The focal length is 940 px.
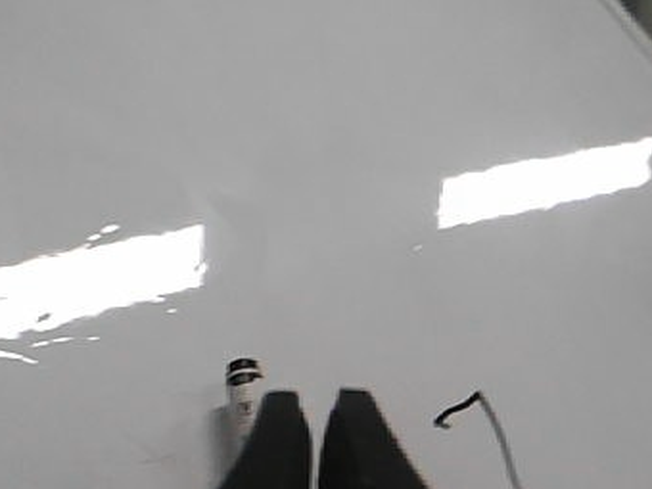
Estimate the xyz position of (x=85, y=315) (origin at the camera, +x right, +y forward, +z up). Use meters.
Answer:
(-0.100, 0.394, -0.029)

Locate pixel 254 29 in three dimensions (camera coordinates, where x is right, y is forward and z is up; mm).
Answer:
(-41, 533, 123)

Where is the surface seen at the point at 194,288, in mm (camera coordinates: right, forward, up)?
(-59, 425, -20)

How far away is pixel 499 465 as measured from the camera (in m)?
0.445

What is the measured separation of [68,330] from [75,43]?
0.161m

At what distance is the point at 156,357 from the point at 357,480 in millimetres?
315

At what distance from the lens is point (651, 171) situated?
0.634m

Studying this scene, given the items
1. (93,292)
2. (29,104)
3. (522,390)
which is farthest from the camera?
(522,390)

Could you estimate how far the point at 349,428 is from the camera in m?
0.103

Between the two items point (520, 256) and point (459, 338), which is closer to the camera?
point (459, 338)

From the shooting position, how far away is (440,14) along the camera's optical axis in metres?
0.623

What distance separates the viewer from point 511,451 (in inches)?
17.79

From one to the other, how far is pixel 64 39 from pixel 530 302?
0.917 ft

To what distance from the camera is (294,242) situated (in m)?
0.465

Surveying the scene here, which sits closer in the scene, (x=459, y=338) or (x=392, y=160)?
(x=459, y=338)

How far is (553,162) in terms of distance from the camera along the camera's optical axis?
59.2 cm

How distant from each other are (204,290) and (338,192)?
0.104 m

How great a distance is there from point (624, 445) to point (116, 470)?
10.20 inches

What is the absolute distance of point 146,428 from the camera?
1.245 feet

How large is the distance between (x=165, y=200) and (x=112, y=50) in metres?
0.092

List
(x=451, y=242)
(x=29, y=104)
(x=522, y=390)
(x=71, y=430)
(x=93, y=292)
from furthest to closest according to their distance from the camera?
1. (x=451, y=242)
2. (x=522, y=390)
3. (x=29, y=104)
4. (x=93, y=292)
5. (x=71, y=430)

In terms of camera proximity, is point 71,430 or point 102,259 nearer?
point 71,430

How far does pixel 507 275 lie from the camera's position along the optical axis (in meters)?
0.518
